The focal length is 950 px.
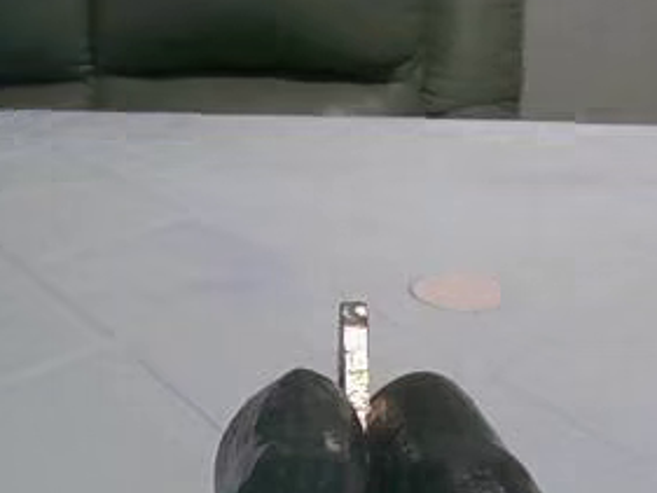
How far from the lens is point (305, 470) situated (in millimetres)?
71

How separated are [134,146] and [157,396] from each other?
0.51 metres

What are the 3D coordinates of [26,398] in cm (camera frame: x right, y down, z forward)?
(-11.1, 5.6, 33.9)

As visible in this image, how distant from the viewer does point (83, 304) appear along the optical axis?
0.42 meters

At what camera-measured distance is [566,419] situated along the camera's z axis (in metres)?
0.34

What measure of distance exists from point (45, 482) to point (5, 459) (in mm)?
22

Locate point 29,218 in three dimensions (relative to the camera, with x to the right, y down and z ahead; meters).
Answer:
(-0.174, -0.016, 0.547)

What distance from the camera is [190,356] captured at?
376mm

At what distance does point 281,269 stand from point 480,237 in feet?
0.39

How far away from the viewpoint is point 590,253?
50.4 cm

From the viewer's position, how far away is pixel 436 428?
0.08 m

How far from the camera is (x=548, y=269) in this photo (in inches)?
18.87

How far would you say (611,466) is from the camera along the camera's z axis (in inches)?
12.16

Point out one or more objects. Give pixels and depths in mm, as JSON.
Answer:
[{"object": "keys", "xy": [356, 346], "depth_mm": 136}]
